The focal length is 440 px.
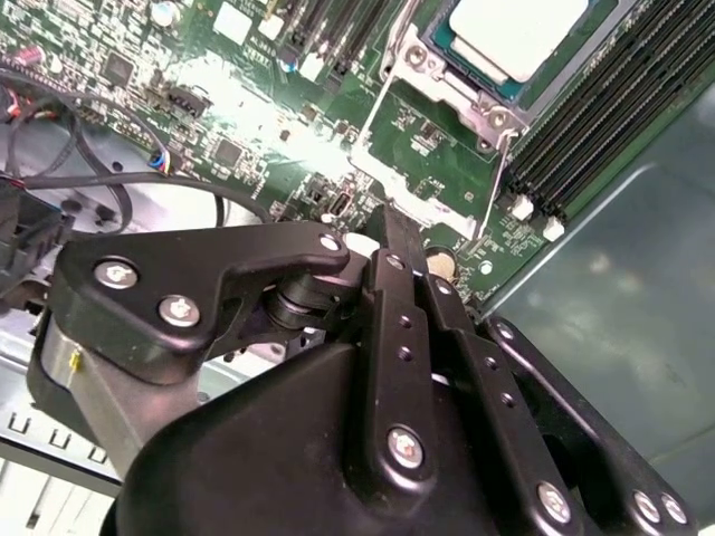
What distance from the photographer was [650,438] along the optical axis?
142 mm

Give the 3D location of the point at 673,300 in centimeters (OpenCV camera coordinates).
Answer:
(11.5, 1.3, 15.9)

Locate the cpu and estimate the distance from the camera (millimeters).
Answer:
[516,27], 176 millimeters

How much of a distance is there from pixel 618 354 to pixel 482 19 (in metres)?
0.142

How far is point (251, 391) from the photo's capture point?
0.232 ft

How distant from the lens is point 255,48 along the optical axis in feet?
0.631

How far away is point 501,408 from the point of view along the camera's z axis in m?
0.084

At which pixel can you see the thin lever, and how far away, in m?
[499,180], 0.216 m

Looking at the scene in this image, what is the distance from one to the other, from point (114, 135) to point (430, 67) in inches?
6.39

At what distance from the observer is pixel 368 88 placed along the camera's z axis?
19.9 cm

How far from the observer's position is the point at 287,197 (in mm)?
229

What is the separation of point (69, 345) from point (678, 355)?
17.4 centimetres

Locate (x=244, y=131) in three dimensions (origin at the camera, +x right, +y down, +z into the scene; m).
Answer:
(-0.054, -0.064, 0.211)

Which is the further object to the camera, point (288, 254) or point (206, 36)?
point (206, 36)

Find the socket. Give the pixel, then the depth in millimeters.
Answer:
[430, 67], 188 millimeters

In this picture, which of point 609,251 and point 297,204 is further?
point 297,204

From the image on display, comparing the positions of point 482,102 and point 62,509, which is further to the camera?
point 62,509

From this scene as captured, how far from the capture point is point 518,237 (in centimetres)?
23.5

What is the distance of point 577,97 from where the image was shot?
19.5cm

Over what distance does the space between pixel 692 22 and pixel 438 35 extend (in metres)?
0.103
